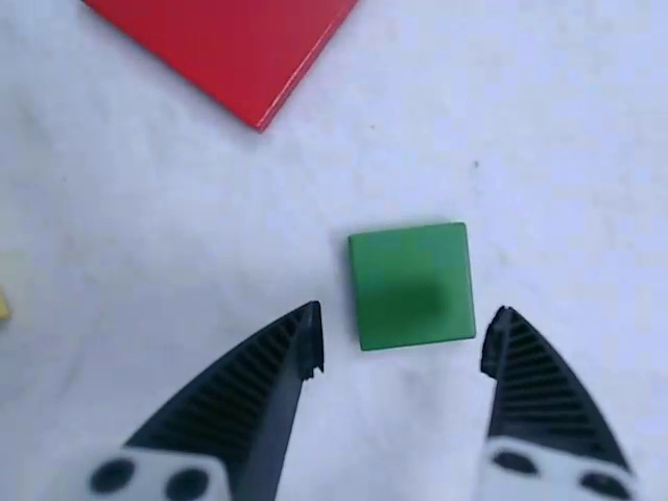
Query: Quick check: the green square wider than 70 millimeters?
Result: No.
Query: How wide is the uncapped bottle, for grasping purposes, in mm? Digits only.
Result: Not in view.
